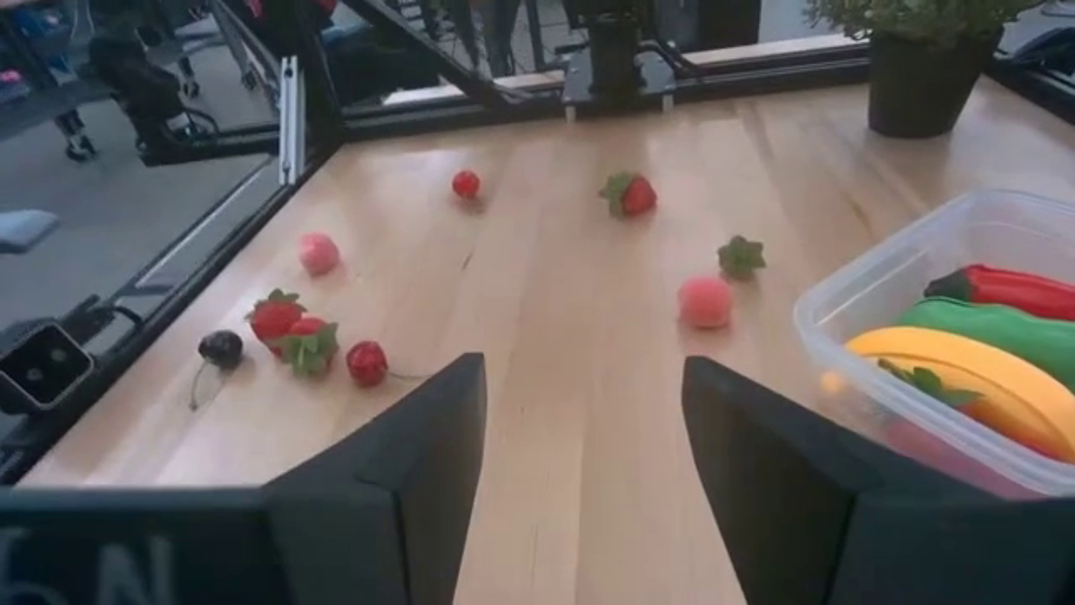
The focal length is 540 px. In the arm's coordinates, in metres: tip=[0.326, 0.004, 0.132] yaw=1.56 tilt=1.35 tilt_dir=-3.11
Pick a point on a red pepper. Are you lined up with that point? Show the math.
Red pepper: pixel (1038, 294)
Spot straight below the gripper: below the image
Offset right in the image ≈ 0.222 m
Offset up in the image ≈ 0.141 m
Image right, in the arm's axes = (cos(yaw), sin(yaw)) = (cos(1.56), sin(1.56)) = (0.011, 1.000)
Image up, in the arm's axes = (-sin(yaw), cos(yaw)) = (-1.000, 0.011)
Move = offset right * image right + offset up * image up = 0.222 * (0.011, 1.000) + 0.141 * (-1.000, 0.011) = (-0.139, 0.224) m
Target = tip + move = (0.326, 0.004) + (-0.139, 0.224) = (0.187, 0.228) m
Distance to move = sqrt((-0.139)^2 + 0.224^2) = 0.264 m
Lined up (within 0.02 m)? 0.264 >= 0.02, so no
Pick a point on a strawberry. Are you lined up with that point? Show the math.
Strawberry: pixel (277, 310)
Spot straight below the gripper: below the image
Offset right in the image ≈ -0.202 m
Offset up in the image ≈ 0.218 m
Image right, in the arm's axes = (cos(yaw), sin(yaw)) = (cos(1.56), sin(1.56)) = (0.011, 1.000)
Image up, in the arm's axes = (-sin(yaw), cos(yaw)) = (-1.000, 0.011)
Move = offset right * image right + offset up * image up = -0.202 * (0.011, 1.000) + 0.218 * (-1.000, 0.011) = (-0.220, -0.200) m
Target = tip + move = (0.326, 0.004) + (-0.220, -0.200) = (0.106, -0.196) m
Distance to move = sqrt((-0.220)^2 + (-0.200)^2) = 0.297 m
Lined up (within 0.02 m)? 0.297 >= 0.02, so no
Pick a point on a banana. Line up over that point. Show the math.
Banana: pixel (1025, 409)
Spot straight below the gripper: below the image
Offset right in the image ≈ 0.164 m
Offset up in the image ≈ 0.070 m
Image right, in the arm's axes = (cos(yaw), sin(yaw)) = (cos(1.56), sin(1.56)) = (0.011, 1.000)
Image up, in the arm's axes = (-sin(yaw), cos(yaw)) = (-1.000, 0.011)
Move = offset right * image right + offset up * image up = 0.164 * (0.011, 1.000) + 0.070 * (-1.000, 0.011) = (-0.068, 0.165) m
Target = tip + move = (0.326, 0.004) + (-0.068, 0.165) = (0.258, 0.169) m
Distance to move = sqrt((-0.068)^2 + 0.165^2) = 0.178 m
Already lined up (within 0.02 m)? 0.178 >= 0.02, so no
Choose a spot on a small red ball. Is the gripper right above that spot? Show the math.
Small red ball: pixel (464, 184)
Spot straight below the gripper: below the image
Offset right in the image ≈ -0.095 m
Offset up in the image ≈ 0.402 m
Image right, in the arm's axes = (cos(yaw), sin(yaw)) = (cos(1.56), sin(1.56)) = (0.011, 1.000)
Image up, in the arm's axes = (-sin(yaw), cos(yaw)) = (-1.000, 0.011)
Move = offset right * image right + offset up * image up = -0.095 * (0.011, 1.000) + 0.402 * (-1.000, 0.011) = (-0.403, -0.091) m
Target = tip + move = (0.326, 0.004) + (-0.403, -0.091) = (-0.077, -0.087) m
Distance to move = sqrt((-0.403)^2 + (-0.091)^2) = 0.413 m
Lined up (within 0.02 m)? 0.413 >= 0.02, so no
